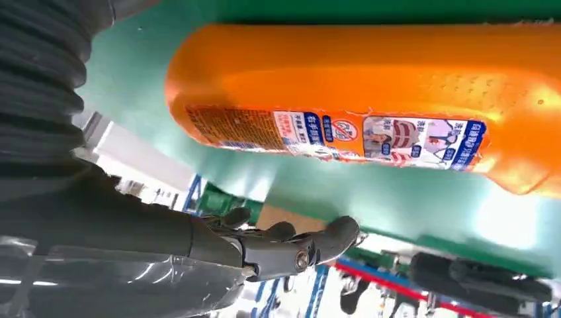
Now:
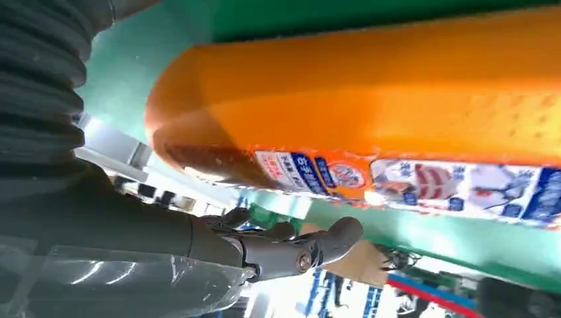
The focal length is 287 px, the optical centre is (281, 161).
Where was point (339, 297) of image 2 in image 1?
[287, 282]
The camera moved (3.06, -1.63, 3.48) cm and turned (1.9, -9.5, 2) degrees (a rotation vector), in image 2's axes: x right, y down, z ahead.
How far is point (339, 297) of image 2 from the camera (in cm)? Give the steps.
Match in image 1: (287, 282)
Lens distortion: small
Without the rotation = (287, 282) rotated by (-1.9, 9.5, -2) degrees = (340, 295)
Disparity in y = 295 - 297 = -2 px, too small to triangulate
Depth by eye ≈ 366.4 cm
